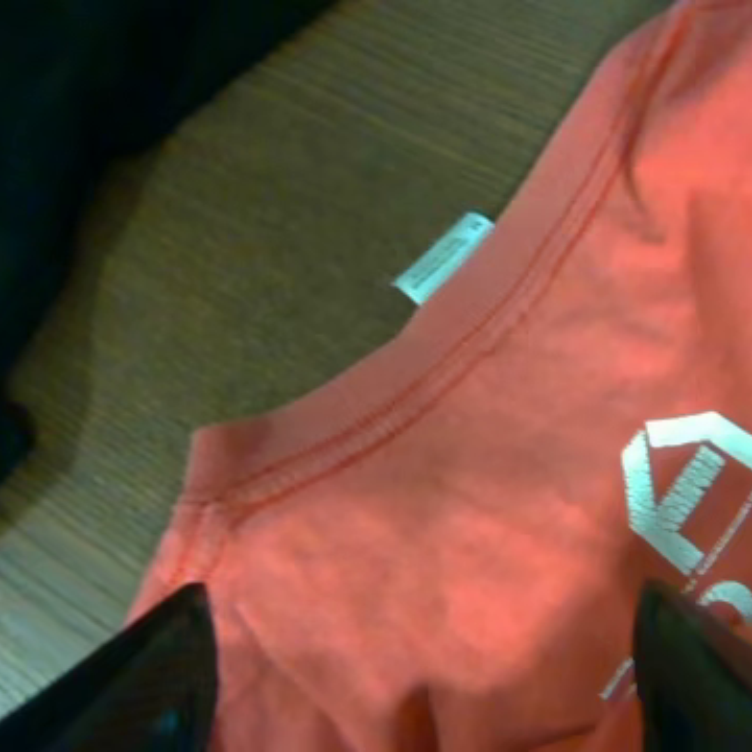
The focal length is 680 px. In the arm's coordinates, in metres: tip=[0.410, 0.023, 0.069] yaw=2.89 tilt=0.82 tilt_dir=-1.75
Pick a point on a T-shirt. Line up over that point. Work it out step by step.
T-shirt: pixel (732, 393)
Where the gripper would land: (448, 624)
Gap right in the image ≈ 0.072 m
Gap up in the image ≈ 0.055 m
Image right, in the arm's axes = (cos(yaw), sin(yaw)) = (cos(2.89), sin(2.89)) = (-0.969, 0.249)
Image up, in the arm's axes = (-sin(yaw), cos(yaw)) = (-0.249, -0.969)
Move = gap right * image right + gap up * image up = 0.072 * (-0.969, 0.249) + 0.055 * (-0.249, -0.969) = (-0.083, -0.035) m
New position = tip + move = (0.410, 0.023) + (-0.083, -0.035) = (0.327, -0.012) m
Length of the move = sqrt((-0.083)^2 + (-0.035)^2) = 0.090 m
Already lined up (within 0.02 m)? 0.090 >= 0.02, so no
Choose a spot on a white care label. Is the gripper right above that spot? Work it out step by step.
White care label: pixel (439, 262)
Where the gripper would land: (448, 624)
Gap right in the image ≈ -0.003 m
Gap up in the image ≈ 0.098 m
Image right, in the arm's axes = (cos(yaw), sin(yaw)) = (cos(2.89), sin(2.89)) = (-0.969, 0.249)
Image up, in the arm's axes = (-sin(yaw), cos(yaw)) = (-0.249, -0.969)
Move = gap right * image right + gap up * image up = -0.003 * (-0.969, 0.249) + 0.098 * (-0.249, -0.969) = (-0.021, -0.096) m
New position = tip + move = (0.410, 0.023) + (-0.021, -0.096) = (0.389, -0.073) m
Length of the move = sqrt((-0.021)^2 + (-0.096)^2) = 0.098 m
Lined up (within 0.02 m)? 0.098 >= 0.02, so no
